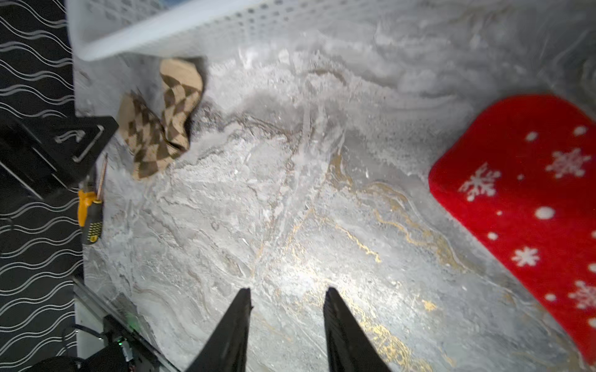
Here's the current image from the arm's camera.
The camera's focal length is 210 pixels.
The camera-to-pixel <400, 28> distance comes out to sixteen centimetres.
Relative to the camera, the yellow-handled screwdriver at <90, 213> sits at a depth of forty-three centimetres.
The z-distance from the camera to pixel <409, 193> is sixteen centimetres.
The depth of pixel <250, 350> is twenty-six centimetres.
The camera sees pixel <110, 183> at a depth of forty centimetres.
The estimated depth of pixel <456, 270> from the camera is fifteen centimetres.
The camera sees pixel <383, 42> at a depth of seventeen centimetres.
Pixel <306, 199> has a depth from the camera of twenty-one centimetres.
